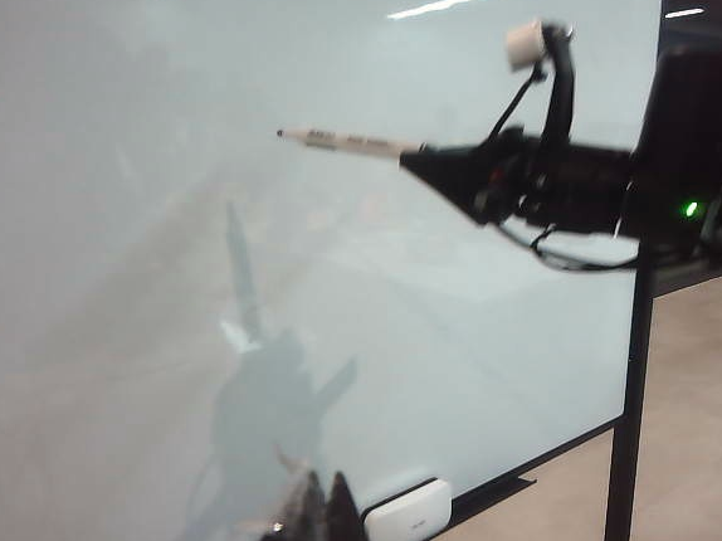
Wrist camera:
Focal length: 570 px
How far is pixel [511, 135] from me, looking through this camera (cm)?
~37.7 centimeters
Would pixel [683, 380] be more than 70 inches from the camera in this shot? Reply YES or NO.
YES
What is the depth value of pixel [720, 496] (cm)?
~185.1 centimeters
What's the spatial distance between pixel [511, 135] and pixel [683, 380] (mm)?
~2806 millimeters
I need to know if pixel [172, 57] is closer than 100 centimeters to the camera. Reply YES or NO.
YES
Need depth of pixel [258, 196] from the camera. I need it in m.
~0.537 meters
